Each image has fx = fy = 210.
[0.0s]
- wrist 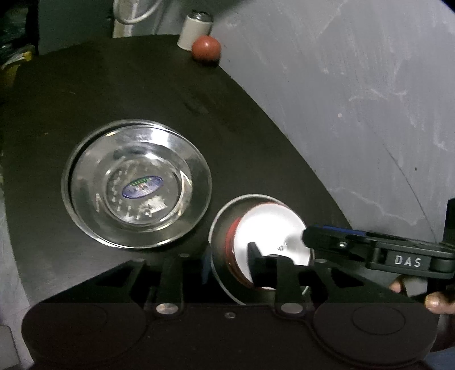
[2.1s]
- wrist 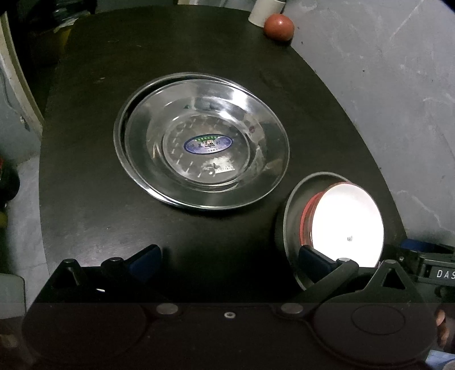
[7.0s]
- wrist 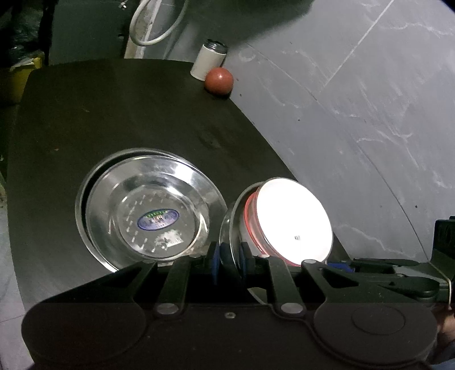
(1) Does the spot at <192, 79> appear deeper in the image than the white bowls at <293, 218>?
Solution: yes
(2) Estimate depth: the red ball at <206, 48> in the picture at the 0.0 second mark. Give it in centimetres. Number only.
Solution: 38.8
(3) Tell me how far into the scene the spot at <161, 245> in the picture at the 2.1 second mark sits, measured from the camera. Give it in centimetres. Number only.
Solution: 17.7
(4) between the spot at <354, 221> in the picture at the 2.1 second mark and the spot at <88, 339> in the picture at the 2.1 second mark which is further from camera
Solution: spot at <354, 221> in the picture at the 2.1 second mark
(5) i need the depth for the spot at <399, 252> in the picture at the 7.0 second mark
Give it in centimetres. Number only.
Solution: 28.4
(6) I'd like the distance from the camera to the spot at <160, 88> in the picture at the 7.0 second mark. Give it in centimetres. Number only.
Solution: 39.0
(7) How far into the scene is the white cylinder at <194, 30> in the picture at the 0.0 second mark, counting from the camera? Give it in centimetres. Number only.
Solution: 39.0
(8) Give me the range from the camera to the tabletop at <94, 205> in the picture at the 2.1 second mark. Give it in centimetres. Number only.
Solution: 17.0
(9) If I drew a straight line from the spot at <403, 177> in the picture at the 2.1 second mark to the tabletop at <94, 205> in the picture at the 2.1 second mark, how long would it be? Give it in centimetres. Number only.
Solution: 44.1
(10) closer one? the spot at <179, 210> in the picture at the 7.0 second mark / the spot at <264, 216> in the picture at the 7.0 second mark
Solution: spot at <264, 216> in the picture at the 7.0 second mark
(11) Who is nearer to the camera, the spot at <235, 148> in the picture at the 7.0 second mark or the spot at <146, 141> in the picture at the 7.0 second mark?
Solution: spot at <146, 141> in the picture at the 7.0 second mark
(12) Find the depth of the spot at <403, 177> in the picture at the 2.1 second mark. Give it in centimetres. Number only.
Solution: 27.0
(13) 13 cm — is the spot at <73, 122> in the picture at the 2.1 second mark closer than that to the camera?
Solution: no
